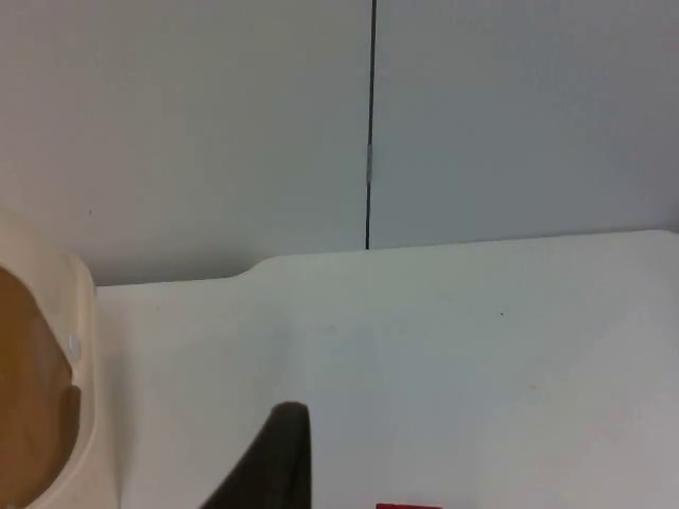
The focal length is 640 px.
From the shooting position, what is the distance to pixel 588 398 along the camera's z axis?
0.59 m

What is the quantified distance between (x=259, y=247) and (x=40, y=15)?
0.31 meters

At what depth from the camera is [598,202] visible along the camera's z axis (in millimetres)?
713

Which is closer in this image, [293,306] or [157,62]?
[157,62]

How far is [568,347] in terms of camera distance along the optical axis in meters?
0.63

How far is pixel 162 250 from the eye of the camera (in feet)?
2.30

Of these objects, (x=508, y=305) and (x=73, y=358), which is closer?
(x=73, y=358)

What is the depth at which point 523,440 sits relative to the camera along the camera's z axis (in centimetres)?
55.8

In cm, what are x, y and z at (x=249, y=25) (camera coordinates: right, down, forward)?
(-7.0, -19.7, 51.8)

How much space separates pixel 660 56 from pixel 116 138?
1.608ft

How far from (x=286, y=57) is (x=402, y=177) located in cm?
17.7

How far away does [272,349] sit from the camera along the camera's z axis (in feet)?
2.07

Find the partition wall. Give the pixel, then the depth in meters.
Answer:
[213, 127], 0.587 meters

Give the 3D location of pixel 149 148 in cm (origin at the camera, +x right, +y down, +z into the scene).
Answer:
(-17.4, -11.4, 59.7)

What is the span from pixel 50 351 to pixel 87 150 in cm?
23.6

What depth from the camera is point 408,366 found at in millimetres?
616

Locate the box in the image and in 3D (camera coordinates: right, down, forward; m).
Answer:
[58, 371], at (-0.185, 0.066, 0.433)

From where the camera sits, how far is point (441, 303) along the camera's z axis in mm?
675

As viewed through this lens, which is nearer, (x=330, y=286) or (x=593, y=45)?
(x=593, y=45)

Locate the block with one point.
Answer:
[405, 507]
